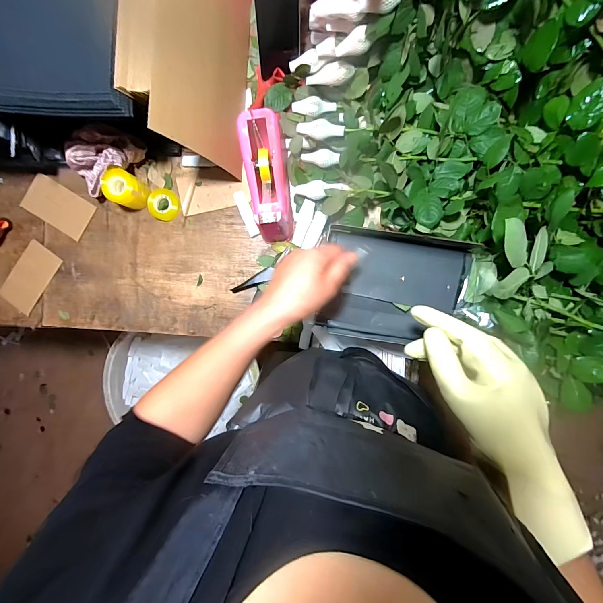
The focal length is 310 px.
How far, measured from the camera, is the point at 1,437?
5.262 ft

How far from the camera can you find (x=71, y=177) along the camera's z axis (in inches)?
24.35

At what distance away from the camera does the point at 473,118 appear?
0.502m

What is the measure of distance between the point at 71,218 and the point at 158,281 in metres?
0.216

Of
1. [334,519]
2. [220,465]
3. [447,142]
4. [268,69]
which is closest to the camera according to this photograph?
[334,519]

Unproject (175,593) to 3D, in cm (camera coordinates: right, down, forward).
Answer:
(-6.7, 15.6, 16.7)

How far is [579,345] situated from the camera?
0.479 m

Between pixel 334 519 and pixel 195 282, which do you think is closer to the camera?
pixel 334 519

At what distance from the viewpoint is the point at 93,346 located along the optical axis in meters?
1.497

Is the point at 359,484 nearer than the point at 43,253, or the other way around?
the point at 359,484

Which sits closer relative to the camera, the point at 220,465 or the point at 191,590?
the point at 191,590

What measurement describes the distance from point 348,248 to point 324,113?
0.997 ft

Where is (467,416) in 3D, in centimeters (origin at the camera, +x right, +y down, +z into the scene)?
(16.0, 11.1, 30.1)

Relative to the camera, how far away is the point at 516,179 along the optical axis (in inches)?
18.92

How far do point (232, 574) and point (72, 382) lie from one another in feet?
5.846

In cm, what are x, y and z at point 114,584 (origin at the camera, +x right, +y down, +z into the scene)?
(-10.0, 15.1, 16.6)

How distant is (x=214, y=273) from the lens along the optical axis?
621 millimetres

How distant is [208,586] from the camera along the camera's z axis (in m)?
0.170

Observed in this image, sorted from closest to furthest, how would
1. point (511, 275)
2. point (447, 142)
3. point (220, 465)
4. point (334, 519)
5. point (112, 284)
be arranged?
point (334, 519) < point (220, 465) < point (511, 275) < point (447, 142) < point (112, 284)

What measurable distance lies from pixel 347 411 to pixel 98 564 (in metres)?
0.256

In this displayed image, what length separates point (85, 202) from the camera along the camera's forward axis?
619mm

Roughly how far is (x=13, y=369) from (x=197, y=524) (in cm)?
186.8

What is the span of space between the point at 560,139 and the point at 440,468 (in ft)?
1.774
